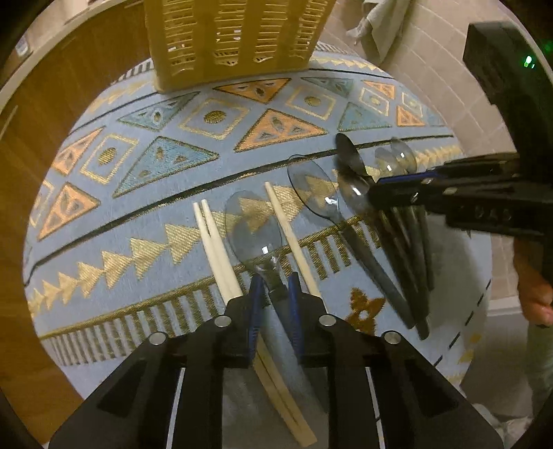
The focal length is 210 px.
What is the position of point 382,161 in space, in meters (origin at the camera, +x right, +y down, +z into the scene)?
(0.105, -0.067, 0.186)

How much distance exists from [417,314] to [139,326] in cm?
21.7

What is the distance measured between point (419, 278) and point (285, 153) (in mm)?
162

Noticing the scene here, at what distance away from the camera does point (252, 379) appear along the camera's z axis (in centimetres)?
11.2

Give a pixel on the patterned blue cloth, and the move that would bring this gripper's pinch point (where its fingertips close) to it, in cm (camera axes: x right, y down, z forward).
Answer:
(138,221), offset (-9.6, -4.0, -0.5)

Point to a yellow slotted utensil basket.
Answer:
(228,38)

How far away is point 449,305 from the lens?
157 millimetres

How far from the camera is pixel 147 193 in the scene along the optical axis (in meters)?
0.132

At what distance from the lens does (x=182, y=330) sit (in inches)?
4.45

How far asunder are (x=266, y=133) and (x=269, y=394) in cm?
20.0

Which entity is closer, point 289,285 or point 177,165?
point 289,285

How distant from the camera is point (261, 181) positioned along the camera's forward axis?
15.2 centimetres

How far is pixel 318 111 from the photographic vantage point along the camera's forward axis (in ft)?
0.620

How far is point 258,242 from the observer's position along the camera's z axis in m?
0.139

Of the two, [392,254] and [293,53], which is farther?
[293,53]

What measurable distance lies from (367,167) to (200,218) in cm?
15.1

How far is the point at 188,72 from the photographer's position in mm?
152

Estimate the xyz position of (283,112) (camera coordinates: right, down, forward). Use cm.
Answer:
(0.6, -11.0, 17.9)
